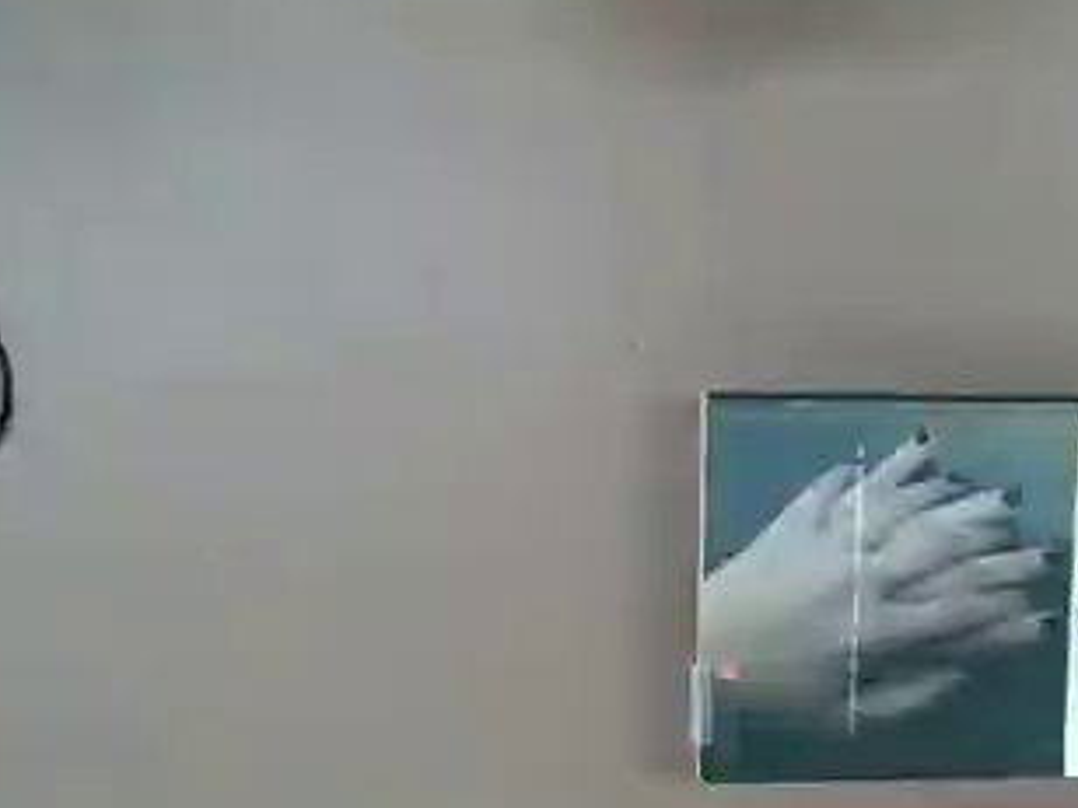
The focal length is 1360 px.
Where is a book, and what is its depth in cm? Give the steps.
Position in the image: (943, 582)
Endpoints: (938, 778), (944, 397)
Size in the image = sqrt((944 - 938)^2 + (778 - 397)^2) = 381 px
Real size: about 16.4 cm
Distance from the camera = focal length * real size / size in the image = 1360 * 16.4 / 381 = 58.5 cm
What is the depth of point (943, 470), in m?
0.572
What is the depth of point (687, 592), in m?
0.603
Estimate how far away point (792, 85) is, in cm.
56.2
